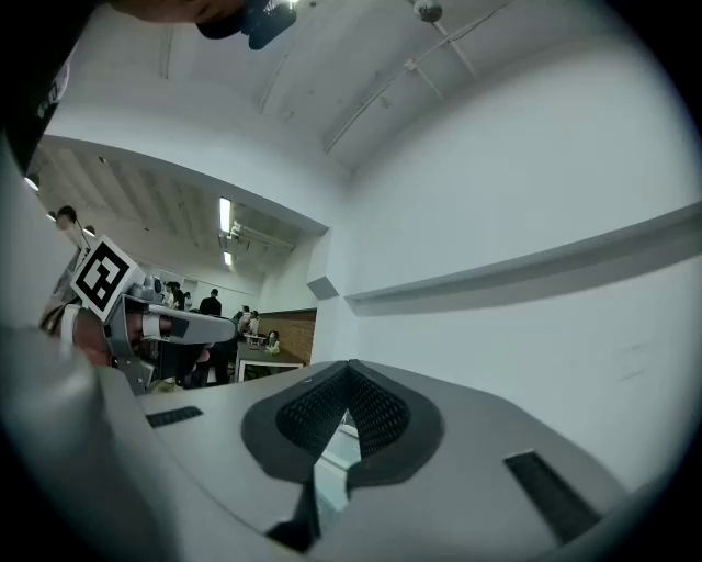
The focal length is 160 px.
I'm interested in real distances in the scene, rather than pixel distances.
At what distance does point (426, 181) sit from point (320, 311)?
4.682ft

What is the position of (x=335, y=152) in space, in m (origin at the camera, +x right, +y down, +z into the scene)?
(-0.193, -1.568, 1.781)

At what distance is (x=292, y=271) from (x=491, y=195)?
120.15 inches

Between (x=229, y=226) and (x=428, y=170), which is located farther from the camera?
(x=229, y=226)

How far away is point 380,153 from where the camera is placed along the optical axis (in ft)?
5.377

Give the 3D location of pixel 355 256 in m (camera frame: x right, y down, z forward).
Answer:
(0.047, -0.184, 1.432)

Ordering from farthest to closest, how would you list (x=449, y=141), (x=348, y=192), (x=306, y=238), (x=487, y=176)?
(x=306, y=238)
(x=348, y=192)
(x=449, y=141)
(x=487, y=176)

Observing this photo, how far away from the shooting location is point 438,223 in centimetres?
87.0

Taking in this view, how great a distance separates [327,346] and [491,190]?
153.6cm

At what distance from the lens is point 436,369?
777 millimetres

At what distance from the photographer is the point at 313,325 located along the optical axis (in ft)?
6.812

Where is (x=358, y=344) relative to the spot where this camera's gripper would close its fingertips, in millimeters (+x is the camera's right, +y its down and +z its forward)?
(69, 492, 1192)

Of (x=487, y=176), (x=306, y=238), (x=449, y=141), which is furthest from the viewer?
(x=306, y=238)

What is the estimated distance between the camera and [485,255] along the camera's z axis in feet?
2.046

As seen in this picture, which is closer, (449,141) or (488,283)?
(488,283)

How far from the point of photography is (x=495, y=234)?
1.969 feet

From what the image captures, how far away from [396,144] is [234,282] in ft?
19.340

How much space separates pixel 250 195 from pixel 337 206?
34.78 inches

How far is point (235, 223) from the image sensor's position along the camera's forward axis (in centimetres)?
289.9

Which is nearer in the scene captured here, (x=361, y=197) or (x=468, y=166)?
(x=468, y=166)

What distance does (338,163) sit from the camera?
190.8 centimetres

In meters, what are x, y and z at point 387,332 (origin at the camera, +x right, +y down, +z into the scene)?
(0.261, 0.384, 1.117)

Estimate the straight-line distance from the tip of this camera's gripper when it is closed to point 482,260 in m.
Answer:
0.807

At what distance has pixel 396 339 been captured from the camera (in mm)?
1041

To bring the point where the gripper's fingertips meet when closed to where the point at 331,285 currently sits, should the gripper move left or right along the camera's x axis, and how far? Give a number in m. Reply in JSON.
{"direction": "left", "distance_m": 0.152}

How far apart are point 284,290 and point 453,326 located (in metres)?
2.972

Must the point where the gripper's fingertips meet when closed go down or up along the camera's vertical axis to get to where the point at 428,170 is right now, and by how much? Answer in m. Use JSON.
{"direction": "up", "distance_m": 0.825}
